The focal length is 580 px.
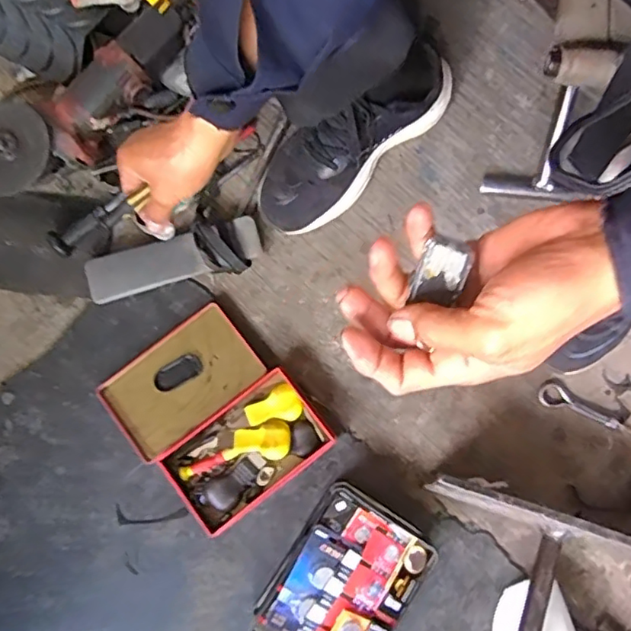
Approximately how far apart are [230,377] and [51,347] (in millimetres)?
203

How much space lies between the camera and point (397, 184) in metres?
0.655

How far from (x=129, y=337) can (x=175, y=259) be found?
3.92 inches

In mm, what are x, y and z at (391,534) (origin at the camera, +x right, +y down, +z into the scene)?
(72, 207, 550)

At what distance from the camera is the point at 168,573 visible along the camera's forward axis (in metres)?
0.574

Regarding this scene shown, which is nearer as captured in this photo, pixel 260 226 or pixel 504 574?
pixel 504 574

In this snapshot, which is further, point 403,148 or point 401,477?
point 403,148

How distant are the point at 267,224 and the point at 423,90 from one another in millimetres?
213

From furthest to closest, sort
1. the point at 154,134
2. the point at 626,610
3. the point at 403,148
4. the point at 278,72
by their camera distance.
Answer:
the point at 403,148 > the point at 626,610 > the point at 154,134 > the point at 278,72

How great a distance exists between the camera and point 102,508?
59.8 cm

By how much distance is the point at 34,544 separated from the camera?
59.3 cm

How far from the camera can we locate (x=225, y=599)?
570 millimetres

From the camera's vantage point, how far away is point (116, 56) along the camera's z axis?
0.621m

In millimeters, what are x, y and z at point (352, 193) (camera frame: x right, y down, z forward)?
(41, -136, 653)

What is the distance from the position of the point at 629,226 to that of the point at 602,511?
42.6 centimetres

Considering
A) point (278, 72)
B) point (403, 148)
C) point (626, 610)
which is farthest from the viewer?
point (403, 148)

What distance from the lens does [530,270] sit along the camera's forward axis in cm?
26.8

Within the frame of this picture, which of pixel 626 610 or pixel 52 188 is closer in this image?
pixel 626 610

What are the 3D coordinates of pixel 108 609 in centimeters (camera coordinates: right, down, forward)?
(-20.3, 28.9, 57.2)

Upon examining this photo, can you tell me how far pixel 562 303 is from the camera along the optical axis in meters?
0.260

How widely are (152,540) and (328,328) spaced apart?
0.280 meters

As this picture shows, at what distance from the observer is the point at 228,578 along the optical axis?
0.573 m
